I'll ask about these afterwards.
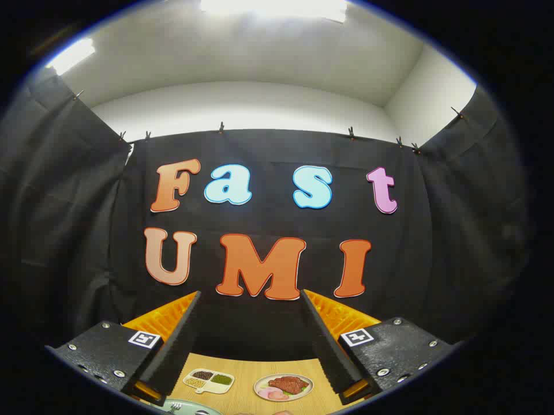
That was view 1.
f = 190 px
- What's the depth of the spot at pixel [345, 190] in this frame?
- ~80.0 centimetres
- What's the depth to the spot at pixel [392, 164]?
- ~82.8 centimetres
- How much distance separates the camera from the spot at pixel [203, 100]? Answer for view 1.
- ~134.1 centimetres
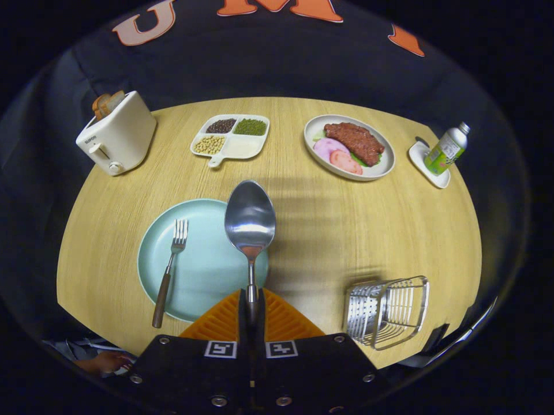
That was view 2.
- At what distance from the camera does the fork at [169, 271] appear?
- ~23.9 centimetres
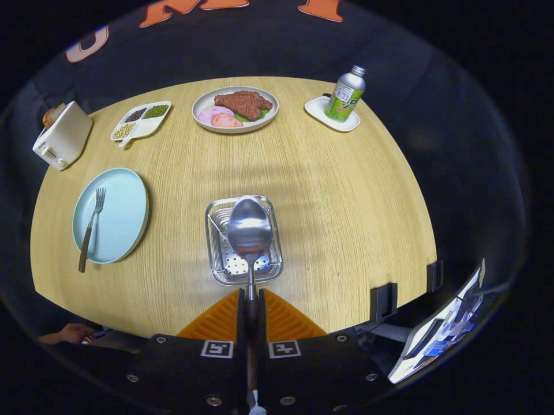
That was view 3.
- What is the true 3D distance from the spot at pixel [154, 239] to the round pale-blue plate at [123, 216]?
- ~9.0 centimetres
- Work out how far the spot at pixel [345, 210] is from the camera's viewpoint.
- ~33.7 centimetres
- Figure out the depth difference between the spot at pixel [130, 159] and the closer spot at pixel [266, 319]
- ~23.7 centimetres
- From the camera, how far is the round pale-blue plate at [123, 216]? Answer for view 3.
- ~27.1 centimetres
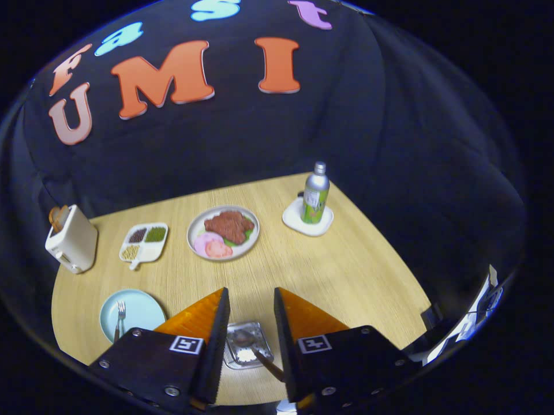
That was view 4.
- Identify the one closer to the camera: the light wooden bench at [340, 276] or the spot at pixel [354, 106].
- the light wooden bench at [340, 276]
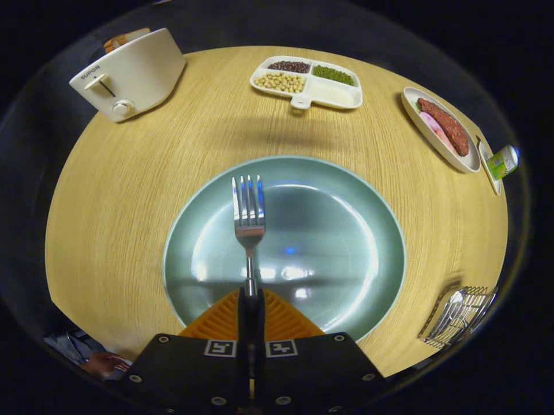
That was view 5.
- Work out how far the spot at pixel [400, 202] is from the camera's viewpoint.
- ~18.9 centimetres
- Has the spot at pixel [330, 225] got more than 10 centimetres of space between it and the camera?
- yes
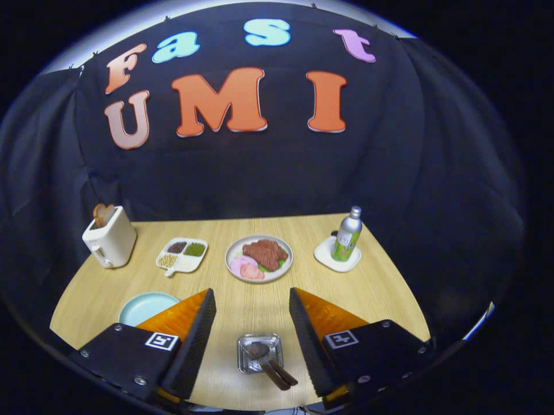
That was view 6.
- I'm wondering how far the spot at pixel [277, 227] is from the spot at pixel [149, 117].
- ~75.4 centimetres
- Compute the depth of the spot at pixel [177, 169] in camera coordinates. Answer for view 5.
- ~19.5 centimetres
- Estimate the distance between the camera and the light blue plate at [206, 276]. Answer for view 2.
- ~25.8 centimetres
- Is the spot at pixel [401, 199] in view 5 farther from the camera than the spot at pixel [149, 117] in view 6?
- no
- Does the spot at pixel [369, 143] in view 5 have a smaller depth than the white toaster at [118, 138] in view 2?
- yes
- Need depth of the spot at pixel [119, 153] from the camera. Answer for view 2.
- ~30.0 centimetres
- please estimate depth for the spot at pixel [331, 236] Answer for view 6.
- ~68.8 centimetres
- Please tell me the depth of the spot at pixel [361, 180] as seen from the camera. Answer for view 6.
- ~77.0 centimetres
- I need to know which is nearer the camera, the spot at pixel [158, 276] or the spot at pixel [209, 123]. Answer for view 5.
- the spot at pixel [158, 276]
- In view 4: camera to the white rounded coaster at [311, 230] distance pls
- ~53.4 centimetres
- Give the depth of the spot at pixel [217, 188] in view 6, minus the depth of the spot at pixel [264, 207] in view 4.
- 14.1 centimetres
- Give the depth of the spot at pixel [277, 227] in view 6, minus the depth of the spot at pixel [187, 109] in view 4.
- 26.5 centimetres
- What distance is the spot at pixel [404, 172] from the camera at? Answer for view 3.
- ~40.9 centimetres
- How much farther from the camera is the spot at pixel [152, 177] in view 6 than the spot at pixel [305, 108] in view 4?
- 12.3 centimetres
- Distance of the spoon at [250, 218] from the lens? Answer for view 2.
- ~16.5 centimetres
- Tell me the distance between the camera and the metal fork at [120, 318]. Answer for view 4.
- ~25.5 centimetres
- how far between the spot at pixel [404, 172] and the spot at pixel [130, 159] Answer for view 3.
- ~67.7 centimetres
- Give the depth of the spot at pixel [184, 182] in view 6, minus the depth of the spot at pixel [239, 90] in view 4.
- 25.7 centimetres
